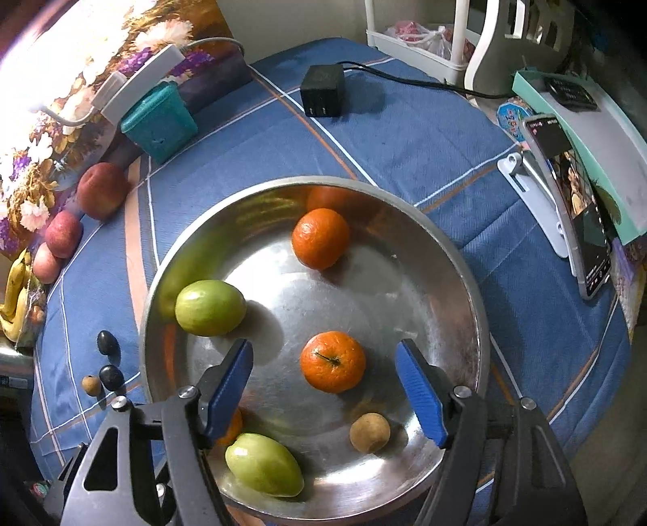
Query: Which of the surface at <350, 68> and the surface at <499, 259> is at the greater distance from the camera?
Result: The surface at <350, 68>.
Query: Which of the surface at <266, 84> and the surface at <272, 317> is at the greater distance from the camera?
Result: The surface at <266, 84>.
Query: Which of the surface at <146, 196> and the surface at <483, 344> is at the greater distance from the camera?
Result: The surface at <146, 196>.
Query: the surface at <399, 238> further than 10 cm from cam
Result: Yes.
